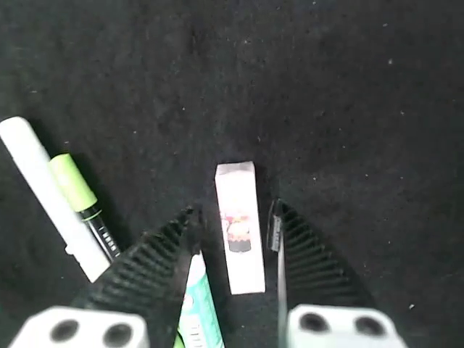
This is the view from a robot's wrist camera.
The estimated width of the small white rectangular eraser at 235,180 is 1.6 cm.
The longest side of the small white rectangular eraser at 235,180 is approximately 6.2 cm.
